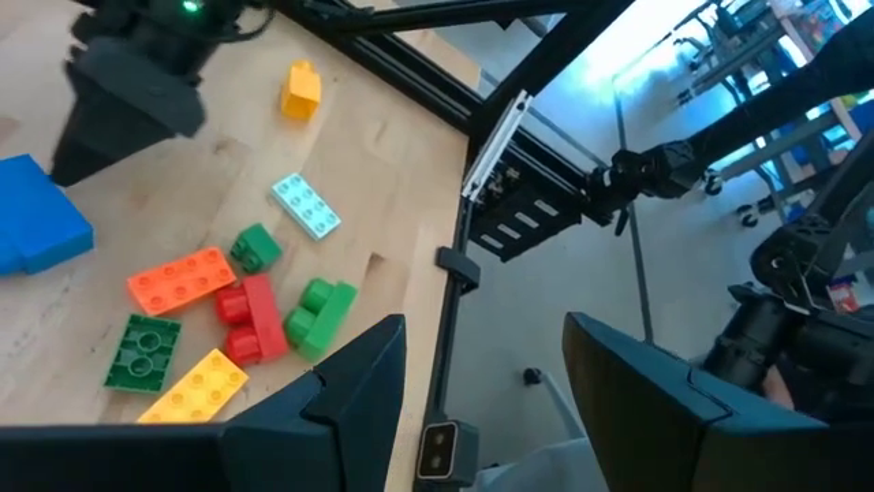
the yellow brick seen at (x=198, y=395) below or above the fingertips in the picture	Below.
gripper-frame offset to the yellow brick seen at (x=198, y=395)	170 mm left, 133 mm down and 142 mm forward.
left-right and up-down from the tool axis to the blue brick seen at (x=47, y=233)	254 mm left and 27 mm down.
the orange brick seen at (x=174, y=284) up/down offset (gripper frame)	73 mm down.
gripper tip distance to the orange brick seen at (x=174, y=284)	282 mm.
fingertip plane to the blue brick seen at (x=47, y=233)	161 mm.
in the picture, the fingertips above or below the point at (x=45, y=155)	Below.
